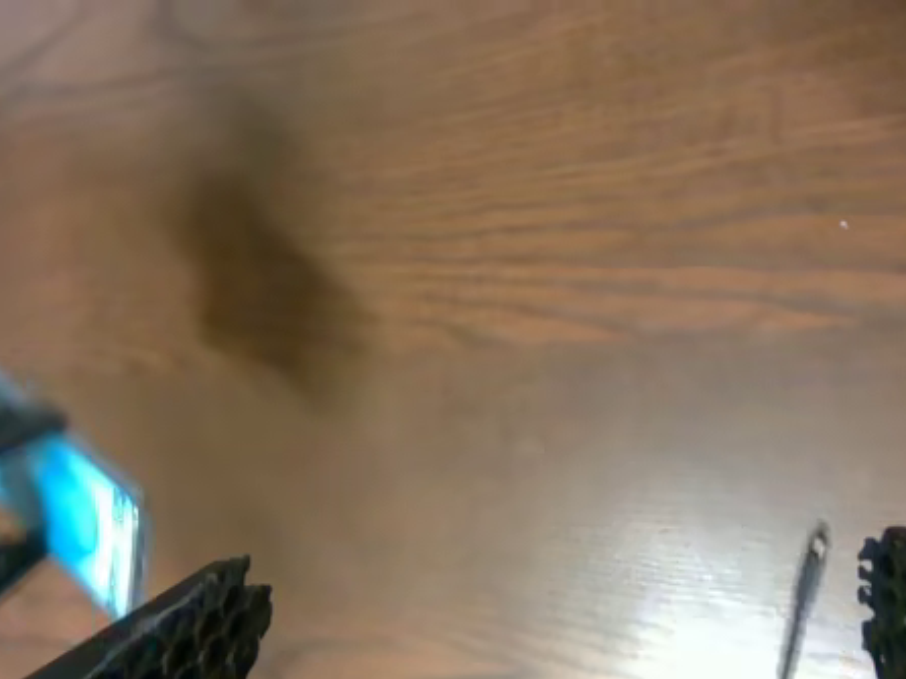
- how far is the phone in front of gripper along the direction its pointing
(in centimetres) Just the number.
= 18.7
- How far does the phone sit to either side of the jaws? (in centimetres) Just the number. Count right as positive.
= -23.6
